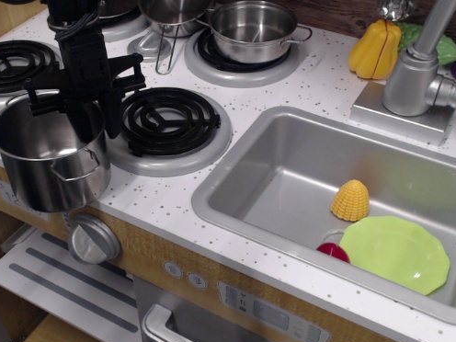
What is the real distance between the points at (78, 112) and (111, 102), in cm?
2.9
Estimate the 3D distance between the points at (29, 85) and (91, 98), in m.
0.05
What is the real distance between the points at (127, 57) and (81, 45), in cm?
6.8
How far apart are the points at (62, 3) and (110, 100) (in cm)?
8.9
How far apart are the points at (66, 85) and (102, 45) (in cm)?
4.8
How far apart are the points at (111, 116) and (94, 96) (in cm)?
2.3
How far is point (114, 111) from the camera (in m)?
0.49
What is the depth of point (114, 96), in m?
0.48
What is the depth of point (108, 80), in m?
0.44
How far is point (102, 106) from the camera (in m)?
0.50
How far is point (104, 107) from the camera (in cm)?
49.6
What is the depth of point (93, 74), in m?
0.44
